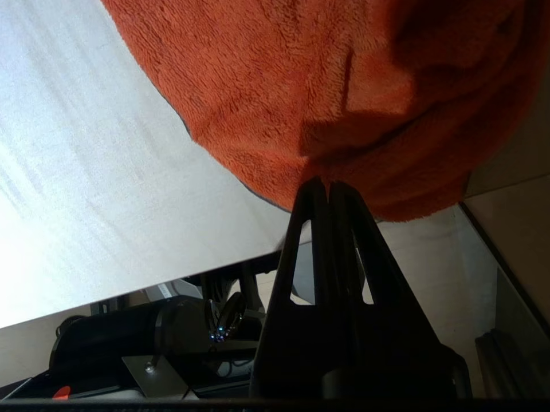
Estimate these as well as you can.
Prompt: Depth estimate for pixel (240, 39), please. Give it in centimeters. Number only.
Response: 16.2

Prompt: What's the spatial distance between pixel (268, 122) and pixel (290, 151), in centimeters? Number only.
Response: 1.7

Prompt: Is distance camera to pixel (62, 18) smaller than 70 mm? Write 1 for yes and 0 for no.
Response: 0

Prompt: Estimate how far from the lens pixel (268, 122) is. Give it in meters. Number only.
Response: 0.172

